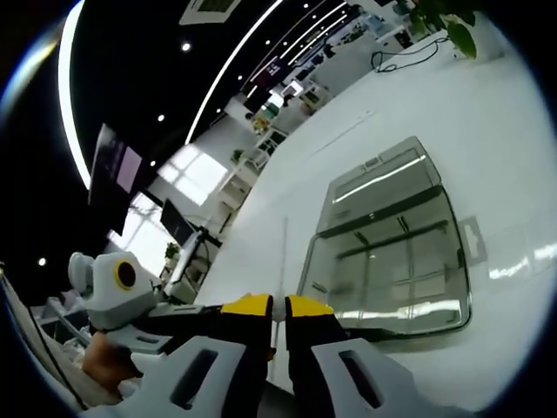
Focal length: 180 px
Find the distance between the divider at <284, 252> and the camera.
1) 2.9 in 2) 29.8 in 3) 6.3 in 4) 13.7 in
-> 4)
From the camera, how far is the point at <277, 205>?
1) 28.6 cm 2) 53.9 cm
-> 2)
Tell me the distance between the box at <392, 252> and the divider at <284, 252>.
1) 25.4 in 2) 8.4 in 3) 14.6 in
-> 2)
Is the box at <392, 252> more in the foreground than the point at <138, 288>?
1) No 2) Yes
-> 1)
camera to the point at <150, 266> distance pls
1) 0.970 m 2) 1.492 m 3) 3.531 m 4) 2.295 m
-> 3)
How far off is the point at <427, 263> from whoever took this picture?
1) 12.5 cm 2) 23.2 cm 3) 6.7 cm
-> 1)
